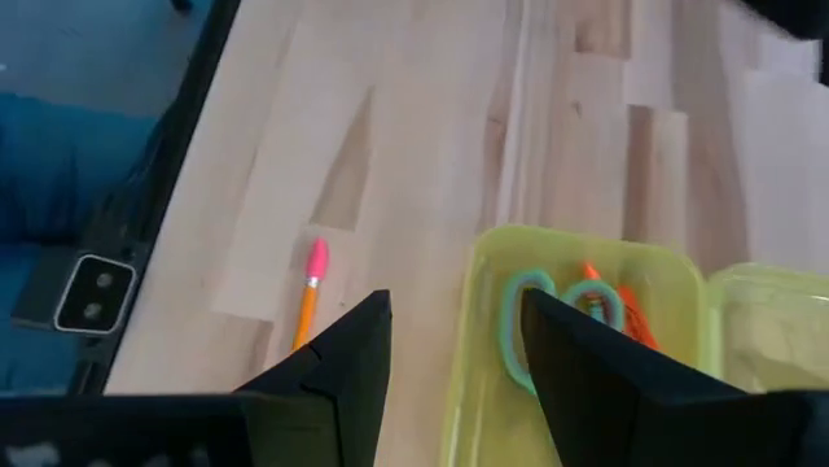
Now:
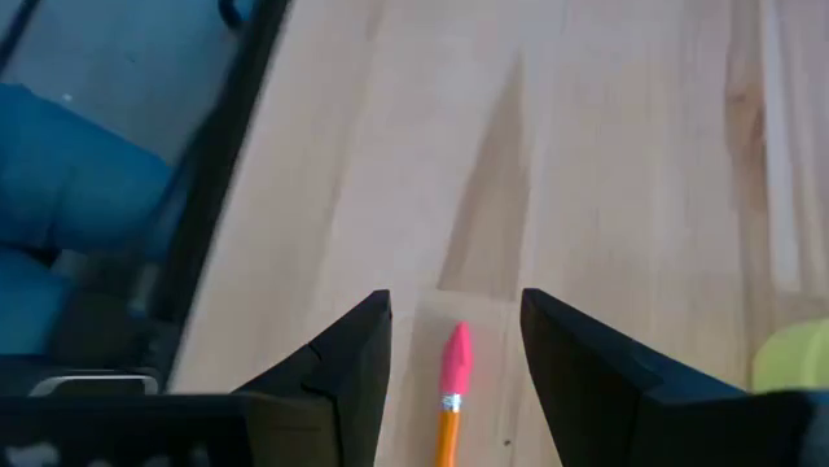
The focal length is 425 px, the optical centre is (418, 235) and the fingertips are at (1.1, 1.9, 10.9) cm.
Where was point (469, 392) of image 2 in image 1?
[323, 279]
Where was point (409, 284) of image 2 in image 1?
[294, 221]
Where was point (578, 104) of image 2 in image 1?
[402, 119]
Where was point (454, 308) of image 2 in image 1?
[319, 233]
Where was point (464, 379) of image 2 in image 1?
[320, 271]
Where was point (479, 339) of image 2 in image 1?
[332, 249]
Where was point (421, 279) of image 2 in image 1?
[301, 218]
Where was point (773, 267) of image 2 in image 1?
[497, 210]
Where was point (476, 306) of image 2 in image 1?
[331, 232]
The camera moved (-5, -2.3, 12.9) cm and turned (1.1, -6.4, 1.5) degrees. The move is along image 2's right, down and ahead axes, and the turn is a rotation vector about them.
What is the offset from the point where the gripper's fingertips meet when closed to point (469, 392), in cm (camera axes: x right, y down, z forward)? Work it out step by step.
In image 1: (323, 279)
Lens distortion: small
With the camera's turn undone = (323, 279) rotated by (-1.1, 6.4, -1.5) degrees = (373, 288)
Disparity in y = 288 - 392 = -104 px
Pixels from centre = 288 - 235 = 53 px
Depth = (focal length * move down - pixels from centre * move ahead) / disparity = (425 * (-2.3) - 53 * 12.9) / (-104) = (-977.5 - 683.7) / (-104) = -1661.2 / (-104) = 16.0 cm
Right of the camera = (x - centre x) * depth / focal length = (469 - 418) * 16.0 / 425 = 1.9 cm
Down from the camera = (y - centre y) * depth / focal length = (392 - 235) * 16.0 / 425 = 5.9 cm
From the fingertips = (right, down, depth) - fingertips = (1.9, 5.9, 16.0) - (1.1, 1.9, 10.9) = (0.8, 4.0, 5.1) cm
Is that point where the fingertips would close? no
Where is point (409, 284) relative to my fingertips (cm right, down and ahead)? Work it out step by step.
In image 1: (294, 221)
Lens distortion: small
With the camera's turn undone = (294, 221) rotated by (-1.1, 6.4, -1.5) degrees = (344, 232)
Disparity in x = 344 - 409 = -65 px
Pixels from centre = 344 - 418 = -74 px
Depth = (focal length * move right - pixels from centre * move ahead) / disparity = (425 * (-5) - (-74) * 12.9) / (-65) = (-2125 - (-954.6)) / (-65) = -1170.4 / (-65) = 18.0 cm
Right of the camera = (x - centre x) * depth / focal length = (409 - 418) * 18.0 / 425 = -0.4 cm
Down from the camera = (y - centre y) * depth / focal length = (284 - 235) * 18.0 / 425 = 2.1 cm
From the fingertips = (right, down, depth) - fingertips = (-0.4, 2.1, 18.0) - (1.1, 1.9, 10.9) = (-1.5, 0.2, 7.1) cm
Is that point where the fingertips would close? no
